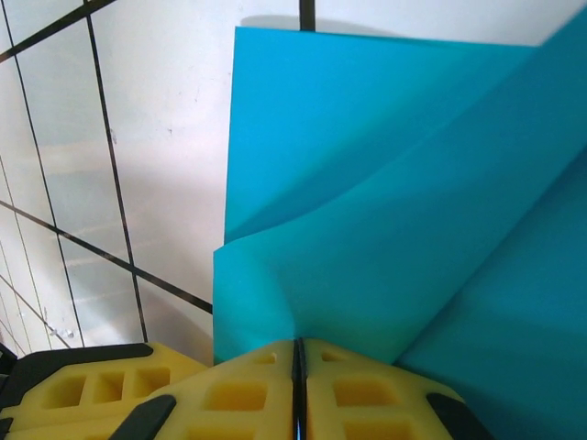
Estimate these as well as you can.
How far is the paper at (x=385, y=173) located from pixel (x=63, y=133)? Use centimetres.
16.9
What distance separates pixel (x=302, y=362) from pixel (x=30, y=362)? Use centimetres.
9.0
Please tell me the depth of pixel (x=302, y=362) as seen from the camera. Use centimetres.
7.8
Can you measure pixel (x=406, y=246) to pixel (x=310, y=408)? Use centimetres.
3.3
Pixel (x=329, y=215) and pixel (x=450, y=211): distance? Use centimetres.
2.4
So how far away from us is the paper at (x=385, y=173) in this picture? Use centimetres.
6.4
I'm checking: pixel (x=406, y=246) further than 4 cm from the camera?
yes
